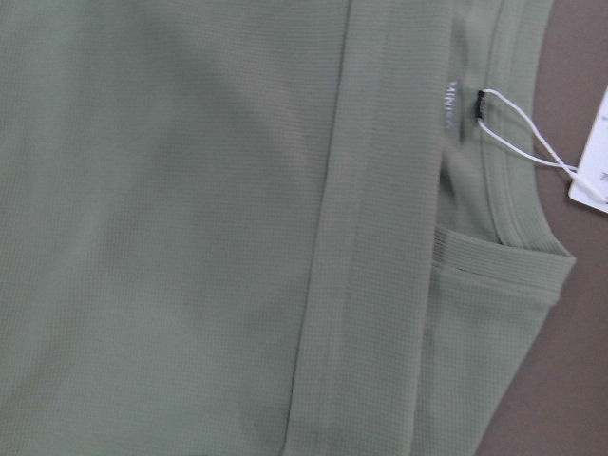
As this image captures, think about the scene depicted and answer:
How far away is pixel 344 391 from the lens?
0.769 ft

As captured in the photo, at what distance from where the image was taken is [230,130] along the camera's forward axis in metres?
0.250

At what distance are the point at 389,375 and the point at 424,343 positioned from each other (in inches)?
1.00

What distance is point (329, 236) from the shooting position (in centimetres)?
24.1

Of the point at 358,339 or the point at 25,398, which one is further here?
the point at 25,398

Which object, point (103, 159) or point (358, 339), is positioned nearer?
point (358, 339)

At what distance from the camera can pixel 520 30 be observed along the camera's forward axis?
236mm

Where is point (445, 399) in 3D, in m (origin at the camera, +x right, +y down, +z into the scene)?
(0.074, 0.091, 0.232)

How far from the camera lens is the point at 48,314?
258 millimetres

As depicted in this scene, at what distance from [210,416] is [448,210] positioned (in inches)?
6.80

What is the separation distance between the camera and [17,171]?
26.3 cm

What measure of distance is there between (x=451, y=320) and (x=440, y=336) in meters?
0.011

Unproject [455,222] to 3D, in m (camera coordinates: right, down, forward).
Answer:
(0.081, -0.002, 0.237)

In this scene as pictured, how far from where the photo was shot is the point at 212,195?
0.819 ft

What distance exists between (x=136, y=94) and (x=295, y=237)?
0.414 feet

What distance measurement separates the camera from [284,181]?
24.6 centimetres

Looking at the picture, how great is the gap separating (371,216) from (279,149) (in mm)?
63

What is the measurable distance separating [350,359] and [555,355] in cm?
10.6

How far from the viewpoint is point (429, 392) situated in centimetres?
23.3

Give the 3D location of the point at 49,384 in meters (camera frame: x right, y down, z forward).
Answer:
(-0.149, 0.092, 0.256)
